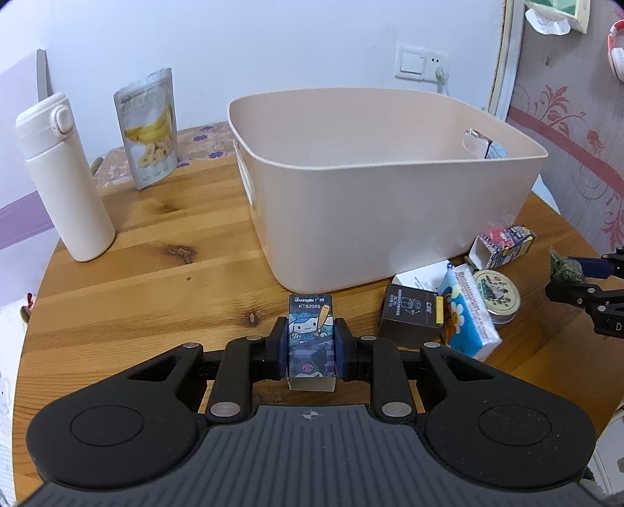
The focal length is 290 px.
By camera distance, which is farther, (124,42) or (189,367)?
(124,42)

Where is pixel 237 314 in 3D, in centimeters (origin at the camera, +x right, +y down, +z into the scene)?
(-5.8, 4.7, 22.1)

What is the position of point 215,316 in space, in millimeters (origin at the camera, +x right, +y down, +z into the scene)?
(-75, 48, 218)

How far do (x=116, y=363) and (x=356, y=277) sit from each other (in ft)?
0.671

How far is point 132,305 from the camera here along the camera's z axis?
221 mm

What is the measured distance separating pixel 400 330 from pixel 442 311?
0.107 ft

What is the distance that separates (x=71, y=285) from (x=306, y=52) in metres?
0.597

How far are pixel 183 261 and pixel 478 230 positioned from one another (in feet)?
0.910

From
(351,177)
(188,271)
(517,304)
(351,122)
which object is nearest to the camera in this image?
(351,177)

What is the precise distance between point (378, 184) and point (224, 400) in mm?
132

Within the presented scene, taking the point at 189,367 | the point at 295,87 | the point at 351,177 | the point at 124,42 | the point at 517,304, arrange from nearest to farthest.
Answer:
the point at 189,367 → the point at 351,177 → the point at 517,304 → the point at 124,42 → the point at 295,87

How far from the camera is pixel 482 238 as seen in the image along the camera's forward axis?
0.233 meters

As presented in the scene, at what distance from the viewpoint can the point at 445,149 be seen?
36.3cm

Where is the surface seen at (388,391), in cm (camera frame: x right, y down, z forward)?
(2.0, 3.5, 6.8)

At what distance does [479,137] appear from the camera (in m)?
0.305

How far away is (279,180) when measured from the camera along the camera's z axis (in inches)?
5.87

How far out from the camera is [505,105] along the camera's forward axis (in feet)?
2.250

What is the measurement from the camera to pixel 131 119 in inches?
11.65

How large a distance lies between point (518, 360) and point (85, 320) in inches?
15.02

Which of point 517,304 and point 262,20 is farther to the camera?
point 262,20

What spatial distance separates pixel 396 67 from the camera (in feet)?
1.926

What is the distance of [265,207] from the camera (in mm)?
176

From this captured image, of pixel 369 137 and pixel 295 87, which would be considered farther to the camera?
pixel 295 87
